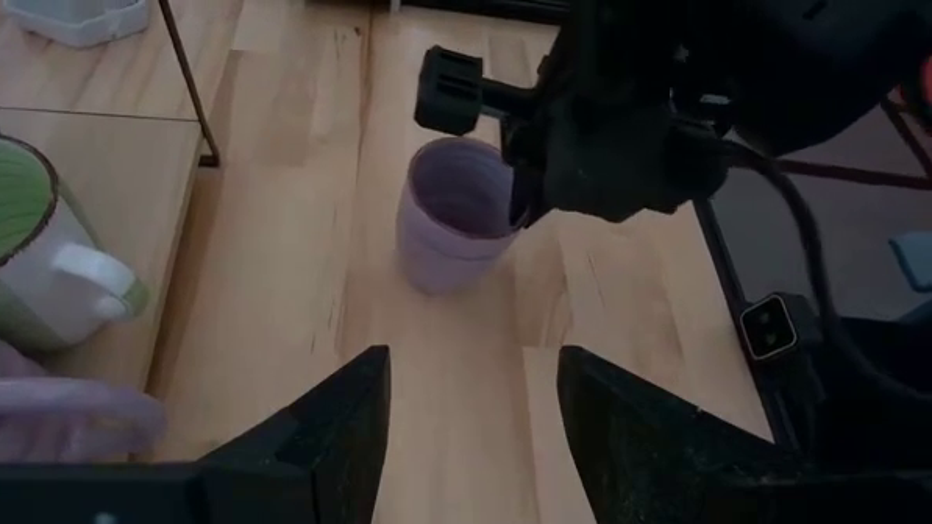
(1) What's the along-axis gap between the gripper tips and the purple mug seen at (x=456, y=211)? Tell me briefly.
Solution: 28.2 cm ahead.
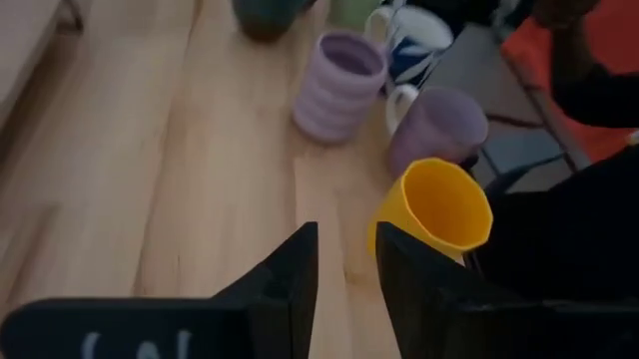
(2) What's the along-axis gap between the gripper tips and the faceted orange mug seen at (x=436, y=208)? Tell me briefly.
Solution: 20.4 cm ahead.
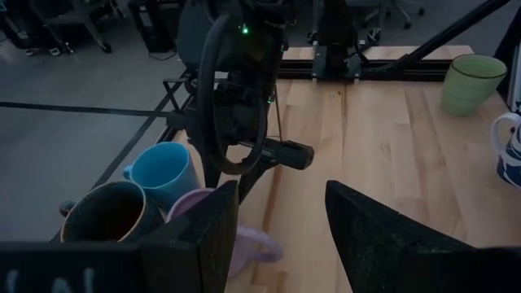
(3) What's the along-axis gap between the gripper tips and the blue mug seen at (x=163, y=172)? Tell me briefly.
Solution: 28.5 cm ahead.
